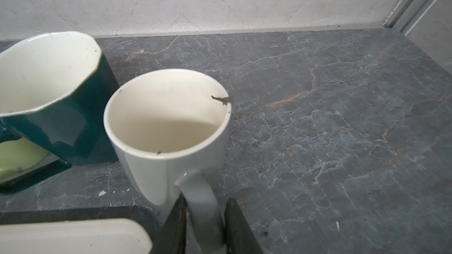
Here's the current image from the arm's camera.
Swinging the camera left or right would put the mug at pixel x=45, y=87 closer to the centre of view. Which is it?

left

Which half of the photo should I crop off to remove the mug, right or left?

left

